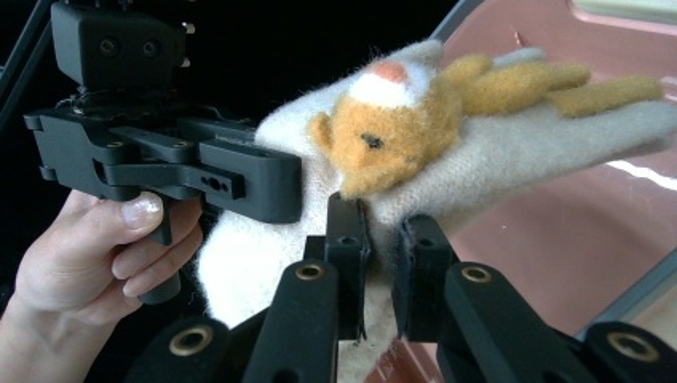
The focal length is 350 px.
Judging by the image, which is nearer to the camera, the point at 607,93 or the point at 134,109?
the point at 607,93

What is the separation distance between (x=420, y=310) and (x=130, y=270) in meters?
0.155

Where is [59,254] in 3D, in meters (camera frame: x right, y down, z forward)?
(-0.129, 0.029, 0.160)

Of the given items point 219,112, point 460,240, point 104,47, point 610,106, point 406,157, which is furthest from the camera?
point 460,240

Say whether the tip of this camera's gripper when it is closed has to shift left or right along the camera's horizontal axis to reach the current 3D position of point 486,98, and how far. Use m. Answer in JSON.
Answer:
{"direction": "right", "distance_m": 0.041}

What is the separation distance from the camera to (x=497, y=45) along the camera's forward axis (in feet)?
0.861

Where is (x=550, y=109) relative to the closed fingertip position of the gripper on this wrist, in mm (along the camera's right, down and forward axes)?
(66, -36, 10)

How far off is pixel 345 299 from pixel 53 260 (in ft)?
0.531

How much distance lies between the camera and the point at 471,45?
256 mm

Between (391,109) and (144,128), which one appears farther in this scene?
(144,128)

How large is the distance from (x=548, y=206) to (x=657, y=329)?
8.5cm

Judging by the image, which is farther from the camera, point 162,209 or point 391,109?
point 162,209

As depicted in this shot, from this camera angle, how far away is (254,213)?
11.9 centimetres

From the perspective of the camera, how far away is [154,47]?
17.7 centimetres

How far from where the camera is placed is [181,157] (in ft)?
0.401

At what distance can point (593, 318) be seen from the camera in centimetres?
19.0

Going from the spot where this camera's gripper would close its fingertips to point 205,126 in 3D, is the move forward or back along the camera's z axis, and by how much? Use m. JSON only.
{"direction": "forward", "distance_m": 0.054}

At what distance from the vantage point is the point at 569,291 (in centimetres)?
20.4

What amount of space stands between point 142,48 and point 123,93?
25mm

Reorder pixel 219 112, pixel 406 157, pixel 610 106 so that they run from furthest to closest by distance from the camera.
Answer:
pixel 219 112
pixel 610 106
pixel 406 157

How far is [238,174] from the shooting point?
0.387ft

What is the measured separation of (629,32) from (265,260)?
23.4 cm

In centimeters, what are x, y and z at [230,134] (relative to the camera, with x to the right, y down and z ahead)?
(-5.0, -2.7, 16.2)

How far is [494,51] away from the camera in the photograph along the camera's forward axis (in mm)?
265

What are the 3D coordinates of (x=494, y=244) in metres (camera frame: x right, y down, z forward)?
(0.112, 0.038, 0.247)

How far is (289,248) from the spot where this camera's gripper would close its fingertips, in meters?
0.036

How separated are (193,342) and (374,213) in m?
0.056
